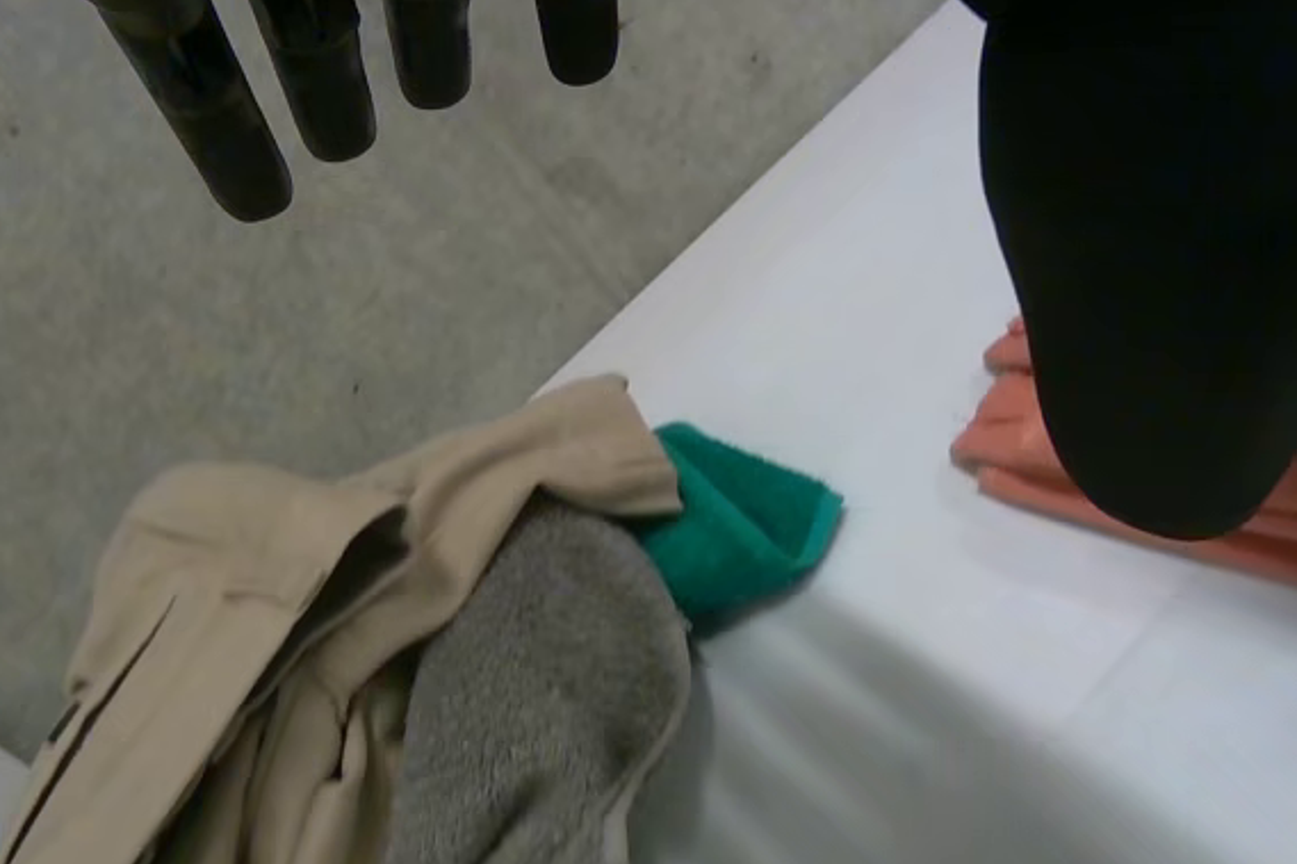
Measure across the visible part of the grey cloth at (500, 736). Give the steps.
Real span ≈ 7.3 cm
Edges: (406, 718), (650, 767)
Span in the image = sqrt((650 - 406)^2 + (767 - 718)^2) = 249 px
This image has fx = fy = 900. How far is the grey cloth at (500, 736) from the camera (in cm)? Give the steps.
Distance from the camera = focal length * real span / span in the image = 900 * 7.3 / 249 = 26.4 cm
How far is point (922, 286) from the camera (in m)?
0.427
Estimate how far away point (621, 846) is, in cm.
24.4
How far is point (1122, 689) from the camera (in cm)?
21.9
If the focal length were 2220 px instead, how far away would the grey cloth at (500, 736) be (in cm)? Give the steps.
Distance from the camera = focal length * real span / span in the image = 2220 * 7.3 / 249 = 65.1 cm
